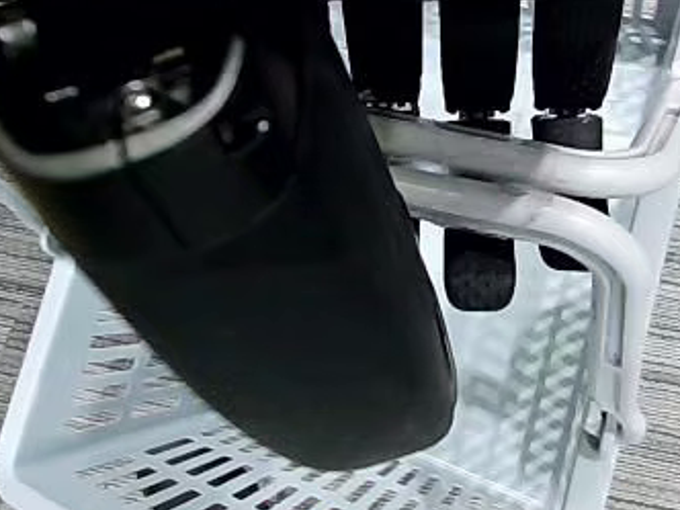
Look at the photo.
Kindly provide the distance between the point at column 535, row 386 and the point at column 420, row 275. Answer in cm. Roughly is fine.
39 centimeters.
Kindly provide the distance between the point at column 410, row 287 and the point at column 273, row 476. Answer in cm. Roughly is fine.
28 centimeters.
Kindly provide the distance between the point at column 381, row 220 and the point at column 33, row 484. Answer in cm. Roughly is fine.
30 centimeters.
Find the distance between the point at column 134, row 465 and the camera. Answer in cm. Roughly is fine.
33 centimeters.
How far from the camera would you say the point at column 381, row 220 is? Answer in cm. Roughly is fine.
8 centimeters.
